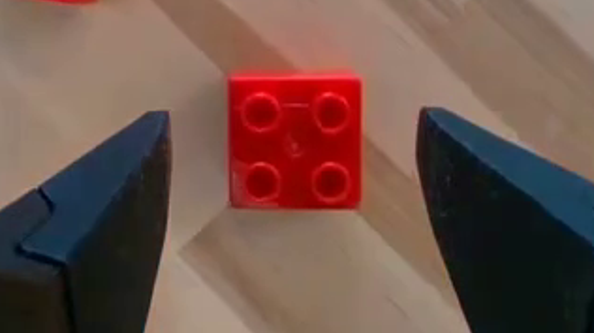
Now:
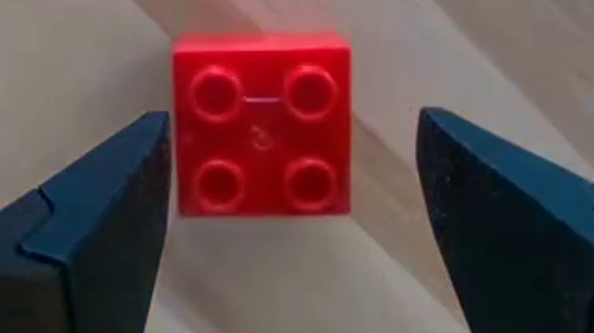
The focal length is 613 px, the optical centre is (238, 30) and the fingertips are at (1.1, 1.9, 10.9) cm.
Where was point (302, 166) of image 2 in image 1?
[325, 168]
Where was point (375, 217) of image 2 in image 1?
[381, 215]
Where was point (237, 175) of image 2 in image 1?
[275, 175]
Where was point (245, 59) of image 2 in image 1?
[282, 86]
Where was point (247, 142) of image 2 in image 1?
[283, 149]
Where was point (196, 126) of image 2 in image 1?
[245, 136]
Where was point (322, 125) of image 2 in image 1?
[340, 137]
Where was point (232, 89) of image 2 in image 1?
[273, 108]
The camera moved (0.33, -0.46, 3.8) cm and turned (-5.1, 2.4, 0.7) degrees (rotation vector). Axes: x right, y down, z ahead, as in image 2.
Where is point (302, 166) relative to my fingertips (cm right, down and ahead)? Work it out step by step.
In image 1: (325, 168)
Lens distortion: small
Without the rotation = (325, 168) rotated by (5.1, -2.4, -0.7) degrees = (299, 110)
Shift in y = 110 − 166 = -56 px
Pixels from centre = 110 − 30 = 80 px
Depth = (focal length × move down − pixels from centre × move ahead) / shift = (613 × (-0.46) − 80 × 3.8) / (-56) = (-281.98 − 304) / (-56) = -585.98 / (-56) = 10.5 cm
Right of the camera = (x − centre x) × depth / focal length = (302 − 238) × 10.5 / 613 = 1.1 cm
Down from the camera = (y − centre y) × depth / focal length = (166 − 30) × 10.5 / 613 = 2.3 cm
Offset = (right, down, depth) − fingertips = (1.1, 2.3, 10.5) − (1.1, 1.9, 10.9) = (0.0, 0.4, -0.4) cm
Between the fingers? yes
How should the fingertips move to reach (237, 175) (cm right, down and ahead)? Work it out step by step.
In image 1: (275, 175)
Lens distortion: small
Without the rotation = (275, 175) rotated by (5.1, -2.4, -0.7) degrees = (250, 118)
Shift in y = 118 − 175 = -57 px
Pixels from centre = 118 − 30 = 88 px
Depth = (focal length × move down − pixels from centre × move ahead) / shift = (613 × (-0.46) − 88 × 3.8) / (-57) = (-281.98 − 334.4) / (-57) = -616.38 / (-57) = 10.8 cm
Right of the camera = (x − centre x) × depth / focal length = (237 − 238) × 10.8 / 613 = 0.0 cm
Down from the camera = (y − centre y) × depth / focal length = (175 − 30) × 10.8 / 613 = 2.6 cm
Offset = (right, down, depth) − fingertips = (0.0, 2.6, 10.8) − (1.1, 1.9, 10.9) = (-1.1, 0.7, -0.1) cm
Between the fingers? yes
